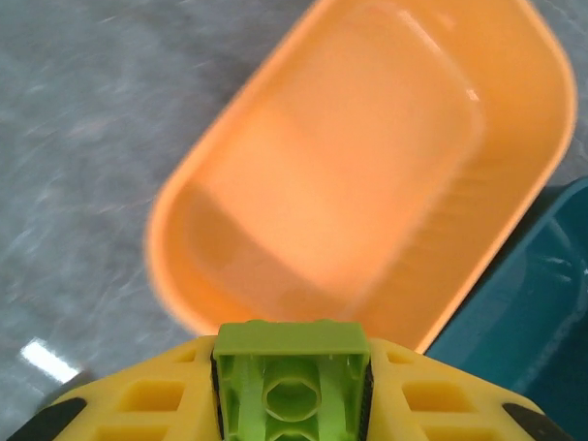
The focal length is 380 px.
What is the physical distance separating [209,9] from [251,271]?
0.531ft

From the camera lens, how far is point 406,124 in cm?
26.5

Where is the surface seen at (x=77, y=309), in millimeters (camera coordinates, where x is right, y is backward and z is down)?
(-128, -221, 53)

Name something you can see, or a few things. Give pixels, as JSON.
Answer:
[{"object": "light orange tub", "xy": [175, 208]}]

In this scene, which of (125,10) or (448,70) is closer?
(125,10)

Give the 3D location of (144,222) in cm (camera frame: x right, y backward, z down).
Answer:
(-9.0, -22.7, 0.1)

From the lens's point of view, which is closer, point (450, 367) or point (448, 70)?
point (450, 367)

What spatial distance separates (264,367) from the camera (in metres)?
0.075

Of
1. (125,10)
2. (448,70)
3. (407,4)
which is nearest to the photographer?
(125,10)

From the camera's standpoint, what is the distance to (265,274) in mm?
248

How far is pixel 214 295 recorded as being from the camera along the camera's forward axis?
22.9 cm

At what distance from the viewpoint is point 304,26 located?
176 mm

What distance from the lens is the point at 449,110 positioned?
0.273 m

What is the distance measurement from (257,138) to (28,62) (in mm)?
130

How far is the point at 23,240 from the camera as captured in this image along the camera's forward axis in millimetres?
209

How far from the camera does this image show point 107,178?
218mm

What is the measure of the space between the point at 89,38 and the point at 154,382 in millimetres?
210

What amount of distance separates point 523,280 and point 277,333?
0.306 m
